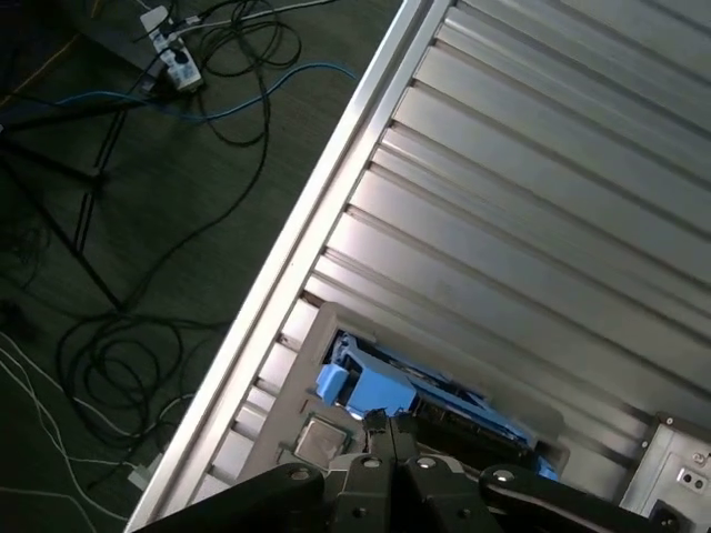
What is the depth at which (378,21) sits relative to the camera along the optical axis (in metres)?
1.218

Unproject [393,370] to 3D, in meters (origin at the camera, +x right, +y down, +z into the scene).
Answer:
(0.020, 0.052, 0.231)

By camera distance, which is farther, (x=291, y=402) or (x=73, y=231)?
(x=73, y=231)

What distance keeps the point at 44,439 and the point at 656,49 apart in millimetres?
1497

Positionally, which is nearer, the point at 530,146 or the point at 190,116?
the point at 530,146

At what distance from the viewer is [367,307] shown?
35.8 cm

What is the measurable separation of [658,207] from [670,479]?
216mm

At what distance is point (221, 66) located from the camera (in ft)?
3.928

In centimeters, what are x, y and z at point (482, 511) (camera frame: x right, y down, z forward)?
(2.6, 4.8, 8.8)

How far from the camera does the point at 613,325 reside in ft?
1.184

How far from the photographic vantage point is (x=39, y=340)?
46.00 inches

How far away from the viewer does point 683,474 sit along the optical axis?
32.5 cm

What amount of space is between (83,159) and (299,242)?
3.547 feet

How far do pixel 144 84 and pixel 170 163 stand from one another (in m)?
0.206

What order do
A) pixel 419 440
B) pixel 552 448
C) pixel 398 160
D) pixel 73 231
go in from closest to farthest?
pixel 419 440
pixel 552 448
pixel 398 160
pixel 73 231

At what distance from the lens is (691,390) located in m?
0.360

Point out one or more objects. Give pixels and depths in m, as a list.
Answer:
- grey holder (298, 414): 0.341 m
- disk (389, 391): 0.199 m
- ribbed metal table (533, 222): 0.363 m

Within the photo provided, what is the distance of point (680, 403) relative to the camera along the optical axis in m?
0.359
